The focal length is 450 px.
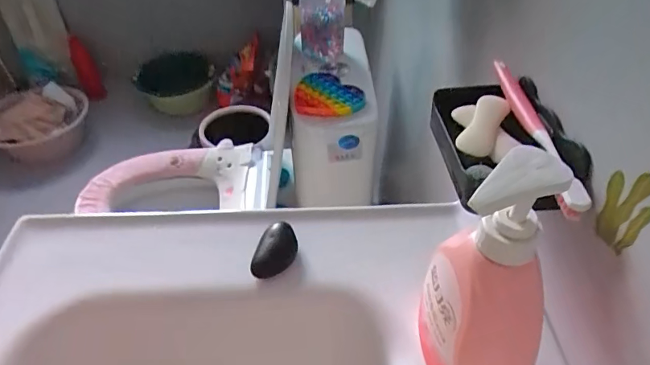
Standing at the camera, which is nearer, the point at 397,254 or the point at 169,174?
the point at 397,254

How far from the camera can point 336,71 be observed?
0.896m

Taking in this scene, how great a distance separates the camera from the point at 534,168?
0.735 ft

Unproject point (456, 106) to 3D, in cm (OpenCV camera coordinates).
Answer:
(11.8, -6.8, 40.3)

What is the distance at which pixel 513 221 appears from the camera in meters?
0.256

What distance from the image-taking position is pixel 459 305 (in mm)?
295

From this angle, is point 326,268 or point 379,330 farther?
point 326,268

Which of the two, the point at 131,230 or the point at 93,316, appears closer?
the point at 93,316

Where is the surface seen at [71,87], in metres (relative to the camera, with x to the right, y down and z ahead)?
(-1.196, -0.451, 2.119)

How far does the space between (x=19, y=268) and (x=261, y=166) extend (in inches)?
32.37

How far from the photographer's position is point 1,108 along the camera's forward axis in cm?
206.7

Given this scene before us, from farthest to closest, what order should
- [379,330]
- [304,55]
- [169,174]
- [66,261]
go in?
1. [169,174]
2. [304,55]
3. [66,261]
4. [379,330]

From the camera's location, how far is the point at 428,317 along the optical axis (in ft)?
1.160

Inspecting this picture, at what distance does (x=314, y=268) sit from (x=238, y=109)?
4.704 feet

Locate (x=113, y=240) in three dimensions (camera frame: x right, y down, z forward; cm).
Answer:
(-21.8, 6.0, 46.2)

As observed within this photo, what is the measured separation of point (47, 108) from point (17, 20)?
0.502 meters

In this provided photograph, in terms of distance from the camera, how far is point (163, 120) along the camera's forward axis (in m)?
2.205

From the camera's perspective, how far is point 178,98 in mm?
2445

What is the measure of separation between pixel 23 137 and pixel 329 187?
1789mm

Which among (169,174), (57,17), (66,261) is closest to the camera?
(66,261)

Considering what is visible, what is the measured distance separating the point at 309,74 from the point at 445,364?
2.072 ft

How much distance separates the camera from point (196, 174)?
125.9 cm

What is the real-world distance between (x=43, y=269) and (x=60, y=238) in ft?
0.121
